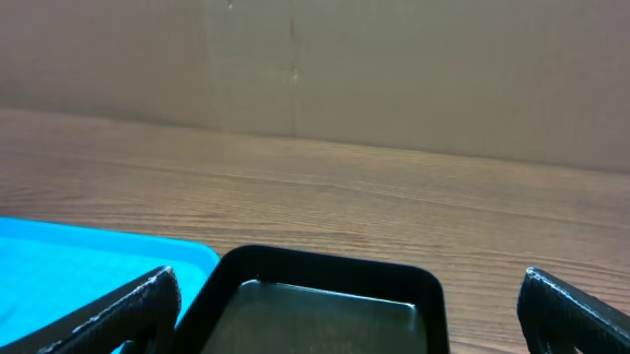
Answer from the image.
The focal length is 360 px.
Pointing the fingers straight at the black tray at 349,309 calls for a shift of 1 millimeter right and 178 millimeters down.
